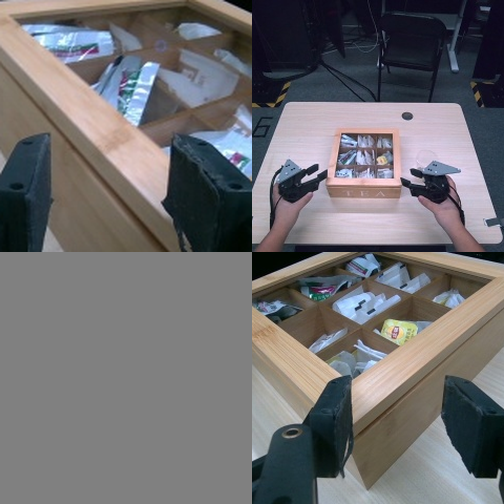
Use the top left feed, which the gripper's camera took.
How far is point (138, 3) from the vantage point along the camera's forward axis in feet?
1.024

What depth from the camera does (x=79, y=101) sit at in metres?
0.157

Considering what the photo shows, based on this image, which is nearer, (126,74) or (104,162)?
(104,162)

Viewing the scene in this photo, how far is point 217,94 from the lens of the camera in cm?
23.7

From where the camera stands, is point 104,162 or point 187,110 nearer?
point 104,162

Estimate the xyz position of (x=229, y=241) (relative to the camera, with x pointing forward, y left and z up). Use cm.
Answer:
(7.5, -2.2, -2.5)

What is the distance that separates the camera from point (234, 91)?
0.789 ft

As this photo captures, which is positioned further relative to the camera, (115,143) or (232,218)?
(115,143)

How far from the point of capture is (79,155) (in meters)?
0.150

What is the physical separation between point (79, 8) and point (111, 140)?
172 mm

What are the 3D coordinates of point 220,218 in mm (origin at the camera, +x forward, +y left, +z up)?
(72, -19, -19)

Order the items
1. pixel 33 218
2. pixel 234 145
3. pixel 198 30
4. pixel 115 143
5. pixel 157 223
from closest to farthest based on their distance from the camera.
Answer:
pixel 33 218, pixel 157 223, pixel 115 143, pixel 234 145, pixel 198 30

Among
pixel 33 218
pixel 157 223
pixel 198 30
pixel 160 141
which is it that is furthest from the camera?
pixel 198 30

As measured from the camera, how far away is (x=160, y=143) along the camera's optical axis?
19.1cm

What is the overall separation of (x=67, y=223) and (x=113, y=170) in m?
0.066

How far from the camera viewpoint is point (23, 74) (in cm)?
17.2

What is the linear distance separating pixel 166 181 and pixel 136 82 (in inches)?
3.84

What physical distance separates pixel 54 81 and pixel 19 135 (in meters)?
0.054

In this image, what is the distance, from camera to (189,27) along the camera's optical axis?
1.016ft

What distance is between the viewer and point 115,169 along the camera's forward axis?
0.127 metres

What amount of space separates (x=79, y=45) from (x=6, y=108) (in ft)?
0.212

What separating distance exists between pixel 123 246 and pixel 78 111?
6.1 centimetres

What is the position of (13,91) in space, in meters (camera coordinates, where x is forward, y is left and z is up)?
(0.191, 0.066, 0.020)
